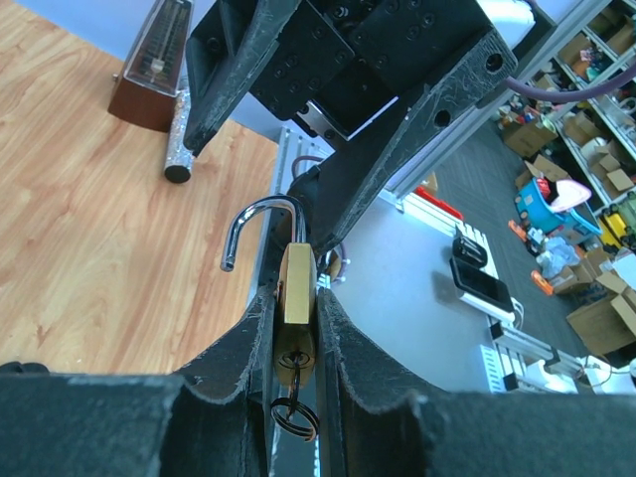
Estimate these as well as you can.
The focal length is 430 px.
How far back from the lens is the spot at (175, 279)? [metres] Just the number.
0.530
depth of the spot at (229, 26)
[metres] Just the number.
0.172
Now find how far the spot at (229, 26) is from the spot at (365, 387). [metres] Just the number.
0.157
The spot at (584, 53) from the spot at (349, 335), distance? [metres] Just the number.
5.634
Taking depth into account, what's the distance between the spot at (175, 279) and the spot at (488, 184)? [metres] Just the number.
3.624
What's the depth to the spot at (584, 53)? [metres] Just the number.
4.588
